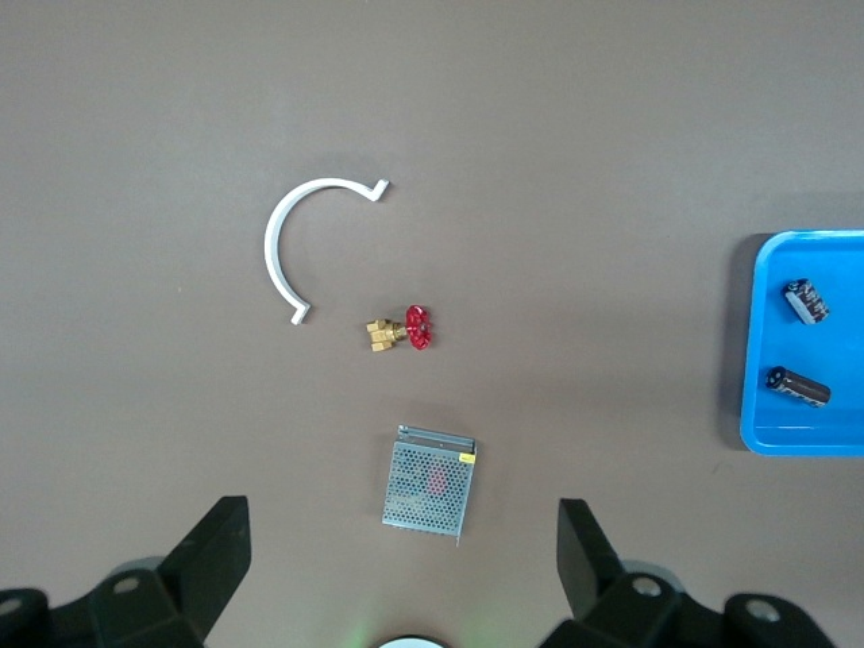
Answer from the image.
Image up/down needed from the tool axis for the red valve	Up.
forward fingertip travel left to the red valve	0.434 m.
